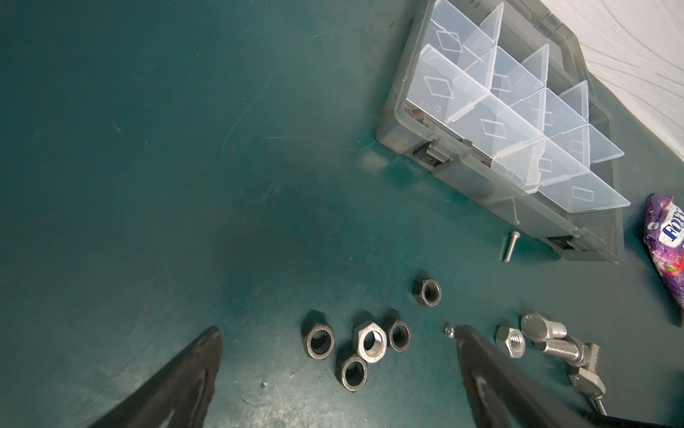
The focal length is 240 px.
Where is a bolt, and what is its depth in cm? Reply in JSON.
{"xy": [514, 234], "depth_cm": 26.9}
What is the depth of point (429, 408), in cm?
19.5
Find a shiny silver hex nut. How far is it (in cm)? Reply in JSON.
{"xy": [367, 329], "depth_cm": 17.8}
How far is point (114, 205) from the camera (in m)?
0.148
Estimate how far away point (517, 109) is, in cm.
27.4
